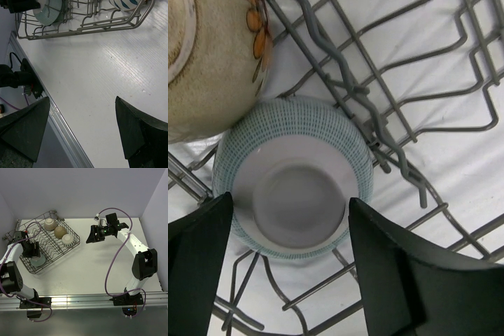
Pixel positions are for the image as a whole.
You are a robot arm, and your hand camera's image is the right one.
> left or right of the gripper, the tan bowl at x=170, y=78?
The answer is left.
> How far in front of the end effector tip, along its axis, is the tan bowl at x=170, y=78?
1.0 centimeters in the pointing direction.
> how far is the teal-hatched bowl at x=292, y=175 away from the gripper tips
Distance is 1.8 centimeters.
